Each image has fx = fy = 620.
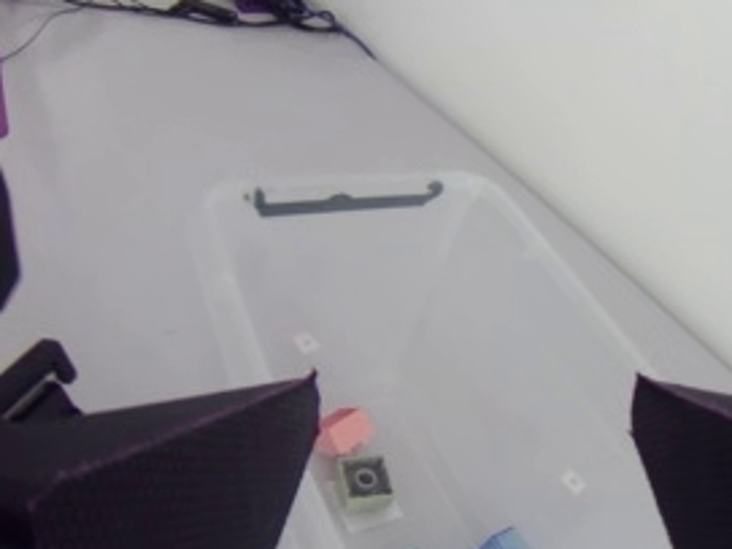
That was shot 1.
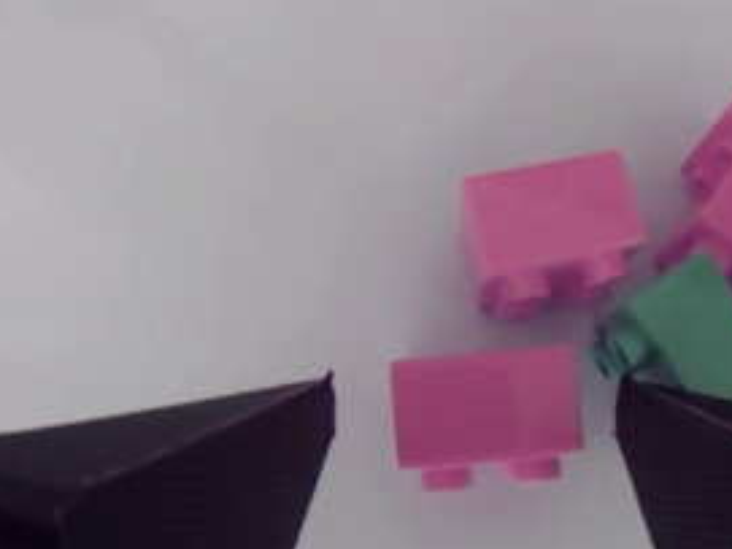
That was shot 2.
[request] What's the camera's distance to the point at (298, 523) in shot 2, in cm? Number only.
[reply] 10.1
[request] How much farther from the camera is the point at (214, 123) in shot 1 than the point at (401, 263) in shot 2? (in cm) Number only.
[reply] 54.6
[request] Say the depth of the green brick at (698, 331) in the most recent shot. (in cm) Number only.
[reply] 9.9
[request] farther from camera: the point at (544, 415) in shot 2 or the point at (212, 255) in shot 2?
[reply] point at (212, 255) in shot 2
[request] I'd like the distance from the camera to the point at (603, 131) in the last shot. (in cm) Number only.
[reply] 14.3
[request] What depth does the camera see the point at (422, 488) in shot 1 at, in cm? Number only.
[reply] 40.9
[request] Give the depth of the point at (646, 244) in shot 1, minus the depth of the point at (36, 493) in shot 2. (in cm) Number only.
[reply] 58.9
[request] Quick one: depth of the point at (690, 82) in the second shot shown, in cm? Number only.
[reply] 14.3
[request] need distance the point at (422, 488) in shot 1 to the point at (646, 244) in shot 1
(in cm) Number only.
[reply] 40.2
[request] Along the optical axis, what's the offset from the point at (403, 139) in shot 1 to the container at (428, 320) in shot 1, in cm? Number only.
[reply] -33.6
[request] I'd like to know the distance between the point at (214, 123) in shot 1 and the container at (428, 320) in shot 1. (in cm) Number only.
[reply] 40.0
